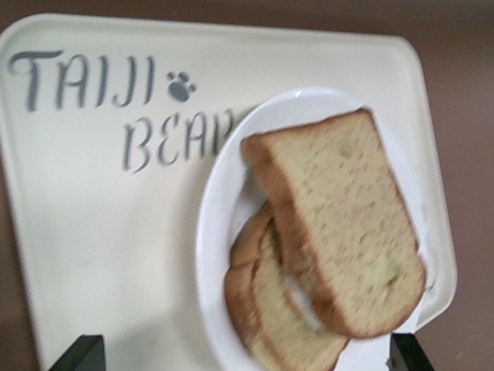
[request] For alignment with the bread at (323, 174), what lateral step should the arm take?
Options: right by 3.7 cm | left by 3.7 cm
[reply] right by 3.7 cm
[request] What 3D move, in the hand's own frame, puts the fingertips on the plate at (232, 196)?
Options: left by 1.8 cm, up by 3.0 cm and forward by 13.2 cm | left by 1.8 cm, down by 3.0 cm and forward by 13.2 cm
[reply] left by 1.8 cm, up by 3.0 cm and forward by 13.2 cm
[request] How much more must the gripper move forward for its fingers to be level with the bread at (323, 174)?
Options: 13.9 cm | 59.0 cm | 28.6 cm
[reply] 13.9 cm
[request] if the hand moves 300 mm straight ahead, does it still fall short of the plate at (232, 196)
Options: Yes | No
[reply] No
